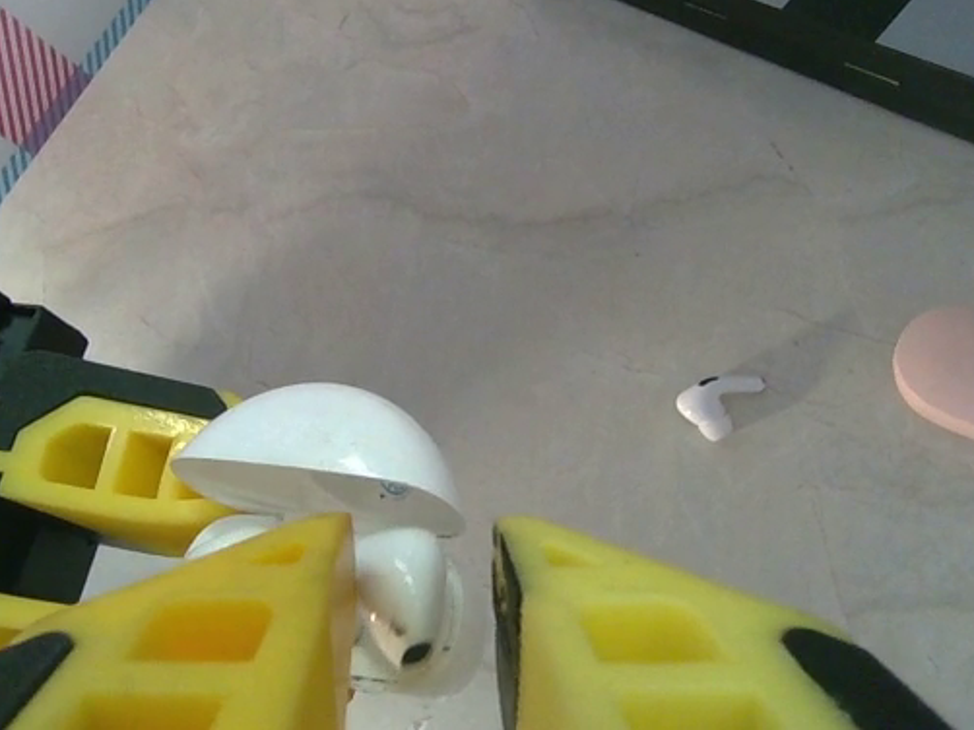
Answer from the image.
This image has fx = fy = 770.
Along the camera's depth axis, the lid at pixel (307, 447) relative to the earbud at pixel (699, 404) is closer.
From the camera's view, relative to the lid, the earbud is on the right.
